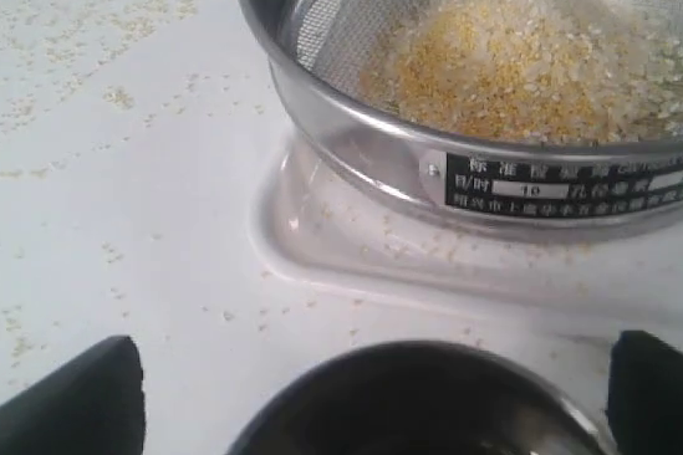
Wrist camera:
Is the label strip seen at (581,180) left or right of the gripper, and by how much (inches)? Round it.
Right by 2 inches.
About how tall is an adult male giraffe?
An adult male giraffe is about 5 to 5.5 metres tall.
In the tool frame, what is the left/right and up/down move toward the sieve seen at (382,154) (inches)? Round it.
Right by 0 inches, up by 1 inch.
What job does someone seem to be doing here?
Sifting mixed grains
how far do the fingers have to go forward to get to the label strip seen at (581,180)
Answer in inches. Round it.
2 inches.
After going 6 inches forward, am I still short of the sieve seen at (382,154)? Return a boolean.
False
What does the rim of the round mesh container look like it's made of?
It looks like it is made of shiny metal, probably stainless steel.
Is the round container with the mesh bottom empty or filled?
Filled
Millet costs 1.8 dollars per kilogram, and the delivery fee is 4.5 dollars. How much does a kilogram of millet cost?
A kilogram of millet costs 1.8 dollars.
